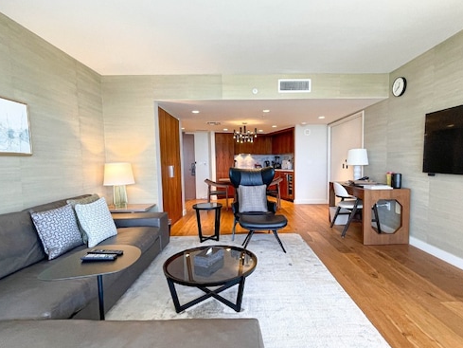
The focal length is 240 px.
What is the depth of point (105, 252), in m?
1.731
